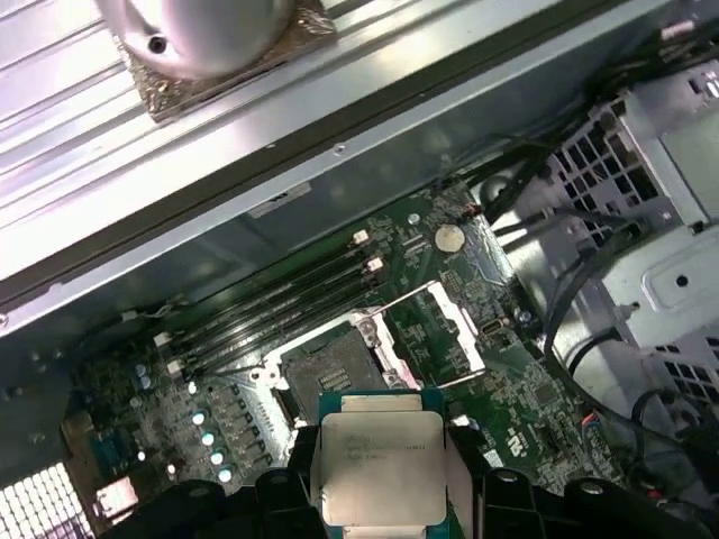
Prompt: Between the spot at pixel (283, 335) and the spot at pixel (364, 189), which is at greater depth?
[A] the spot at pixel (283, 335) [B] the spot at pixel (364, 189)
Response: A

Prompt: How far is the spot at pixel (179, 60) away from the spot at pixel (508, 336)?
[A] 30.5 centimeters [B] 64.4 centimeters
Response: A

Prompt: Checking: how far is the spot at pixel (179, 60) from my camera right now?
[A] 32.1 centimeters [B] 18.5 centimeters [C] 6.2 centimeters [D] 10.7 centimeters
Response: A

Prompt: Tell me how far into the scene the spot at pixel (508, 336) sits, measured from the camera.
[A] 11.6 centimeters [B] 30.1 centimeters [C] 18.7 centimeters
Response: B

